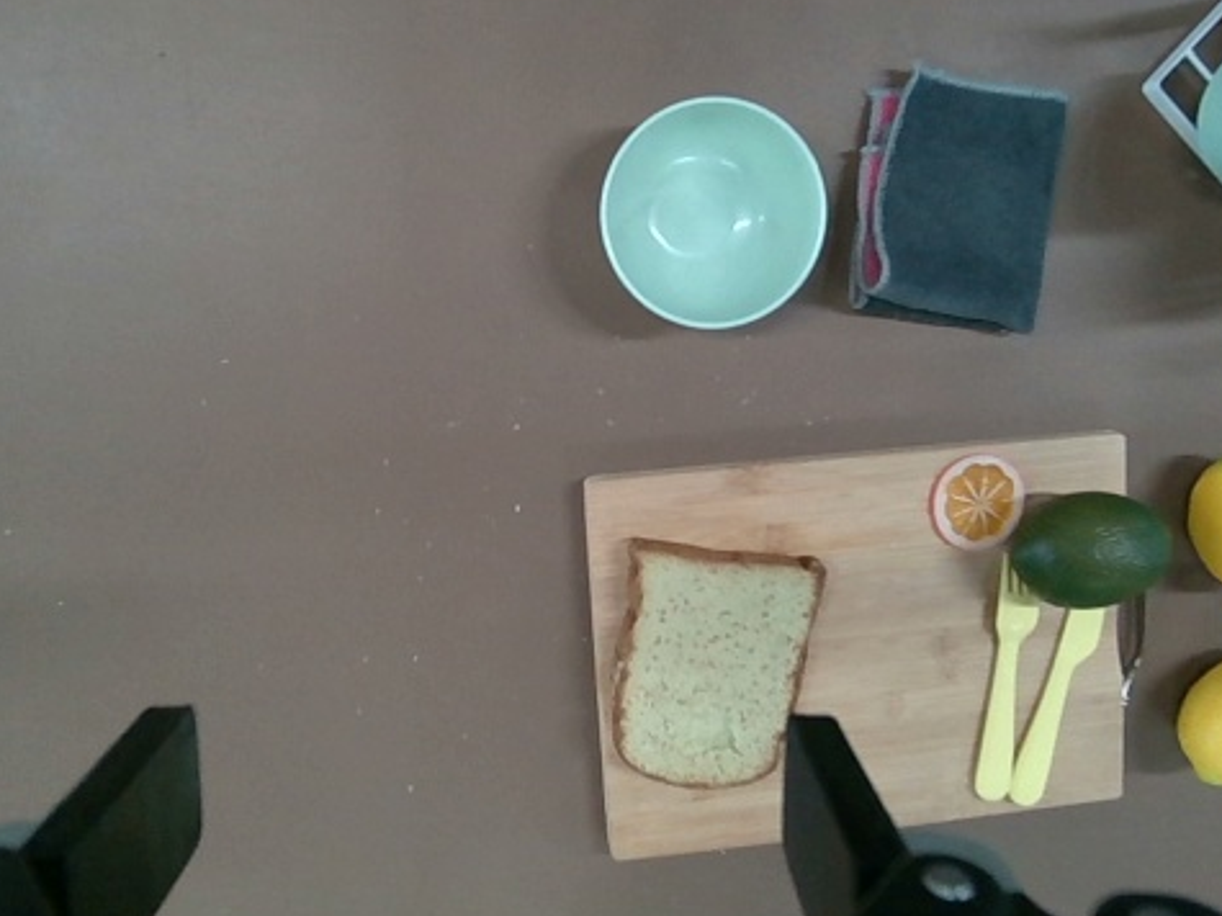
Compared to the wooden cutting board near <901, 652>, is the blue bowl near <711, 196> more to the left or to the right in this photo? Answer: left
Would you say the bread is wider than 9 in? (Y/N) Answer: N
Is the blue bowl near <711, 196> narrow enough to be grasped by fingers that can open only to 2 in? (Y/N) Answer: N
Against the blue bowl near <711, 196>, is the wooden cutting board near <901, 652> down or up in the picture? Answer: down
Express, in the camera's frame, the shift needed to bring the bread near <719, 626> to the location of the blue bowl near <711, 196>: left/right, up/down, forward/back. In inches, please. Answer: 0.3 to the left, then 9.6 up, then 0.5 back
